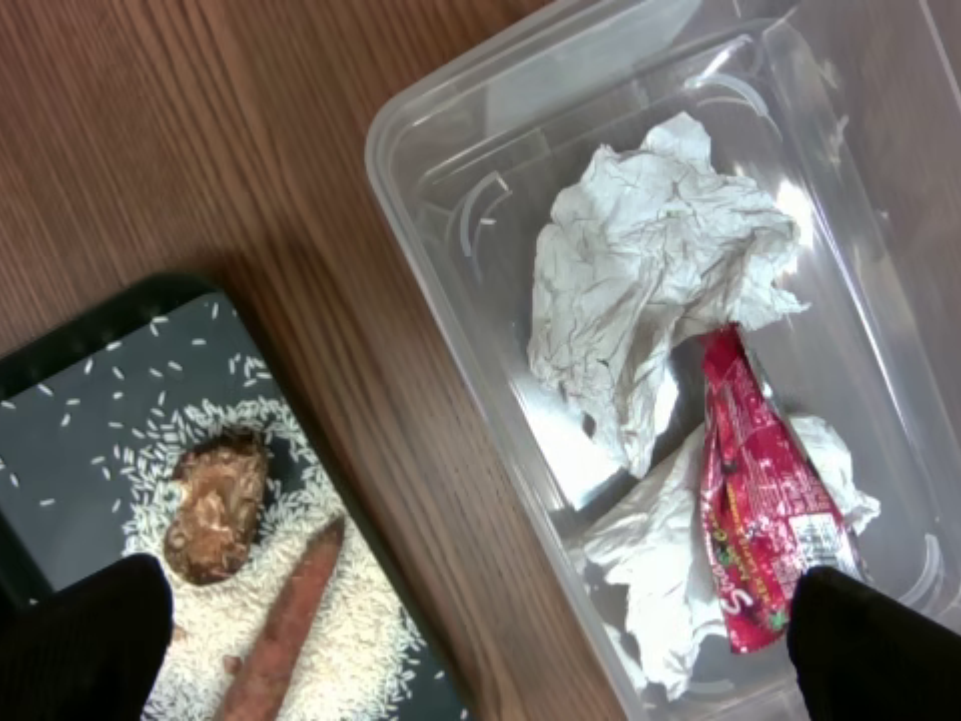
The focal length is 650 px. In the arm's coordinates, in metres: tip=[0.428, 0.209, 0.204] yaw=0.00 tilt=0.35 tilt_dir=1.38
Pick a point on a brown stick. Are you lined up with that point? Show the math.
Brown stick: pixel (273, 647)
Spot straight below the gripper: (449, 383)
Offset right in the picture ≈ -0.079 m
Offset up in the picture ≈ -0.116 m
Picture right, in the arm's axes = (cos(yaw), sin(yaw)) = (cos(0.00), sin(0.00)) = (1.000, 0.000)
Picture up, in the arm's axes = (-sin(yaw), cos(yaw)) = (0.000, 1.000)
Move = offset right × picture right + offset up × picture up = -0.079 × (1.000, 0.000) + (-0.116) × (0.000, 1.000) = (-0.079, -0.116) m
Target = tip + move = (0.428, 0.209) + (-0.079, -0.116) = (0.349, 0.093) m
Distance to move = √((-0.079)² + (-0.116)²) = 0.140 m
Lined up (within 0.02 m)? 0.140 ≥ 0.02, so no
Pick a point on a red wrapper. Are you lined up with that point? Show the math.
Red wrapper: pixel (775, 531)
Spot straight below the gripper: (449, 383)
Offset right in the picture ≈ 0.137 m
Offset up in the picture ≈ -0.057 m
Picture right, in the arm's axes = (cos(yaw), sin(yaw)) = (cos(0.00), sin(0.00)) = (1.000, 0.000)
Picture up, in the arm's axes = (-sin(yaw), cos(yaw)) = (0.000, 1.000)
Move = offset right × picture right + offset up × picture up = 0.137 × (1.000, 0.000) + (-0.057) × (0.000, 1.000) = (0.137, -0.057) m
Target = tip + move = (0.428, 0.209) + (0.137, -0.057) = (0.565, 0.152) m
Distance to move = √(0.137² + (-0.057)²) = 0.148 m
Lined up (within 0.02 m)? 0.148 ≥ 0.02, so no
